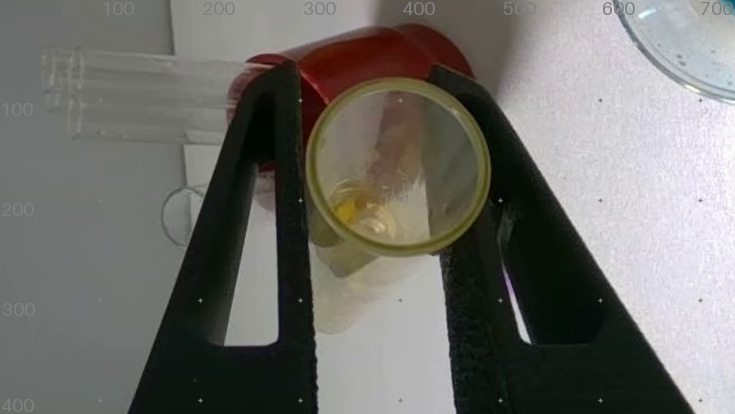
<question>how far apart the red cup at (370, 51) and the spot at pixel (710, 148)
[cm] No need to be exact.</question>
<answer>14</answer>
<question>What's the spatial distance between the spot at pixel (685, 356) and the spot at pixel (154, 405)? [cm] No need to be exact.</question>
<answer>32</answer>
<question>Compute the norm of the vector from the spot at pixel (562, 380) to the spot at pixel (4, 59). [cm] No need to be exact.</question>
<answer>46</answer>
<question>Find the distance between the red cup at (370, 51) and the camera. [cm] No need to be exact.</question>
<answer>34</answer>
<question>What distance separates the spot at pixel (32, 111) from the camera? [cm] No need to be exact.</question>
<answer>49</answer>
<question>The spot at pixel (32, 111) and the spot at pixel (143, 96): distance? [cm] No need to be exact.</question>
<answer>21</answer>
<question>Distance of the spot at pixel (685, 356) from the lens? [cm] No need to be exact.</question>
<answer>36</answer>
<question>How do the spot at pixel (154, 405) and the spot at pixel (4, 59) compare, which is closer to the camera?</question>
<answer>spot at pixel (154, 405)</answer>
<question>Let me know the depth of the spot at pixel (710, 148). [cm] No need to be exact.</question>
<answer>31</answer>
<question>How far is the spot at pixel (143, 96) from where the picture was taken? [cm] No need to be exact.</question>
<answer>32</answer>
